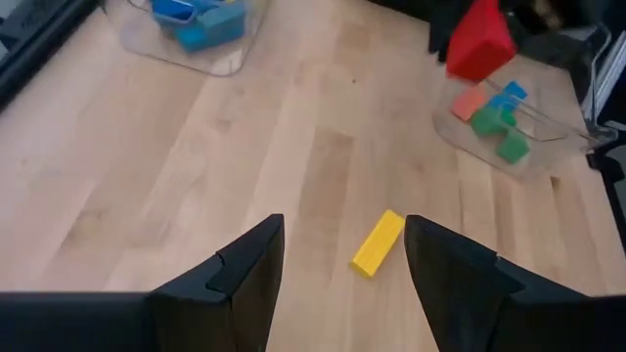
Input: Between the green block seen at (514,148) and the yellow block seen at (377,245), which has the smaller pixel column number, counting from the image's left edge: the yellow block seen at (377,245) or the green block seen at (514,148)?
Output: the yellow block
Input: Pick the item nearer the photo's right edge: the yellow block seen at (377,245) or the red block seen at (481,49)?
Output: the red block
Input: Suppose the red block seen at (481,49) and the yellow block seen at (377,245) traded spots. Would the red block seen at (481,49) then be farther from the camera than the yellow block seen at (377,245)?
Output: yes
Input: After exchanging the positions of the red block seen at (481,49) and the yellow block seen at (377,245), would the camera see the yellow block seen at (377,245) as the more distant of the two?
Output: no
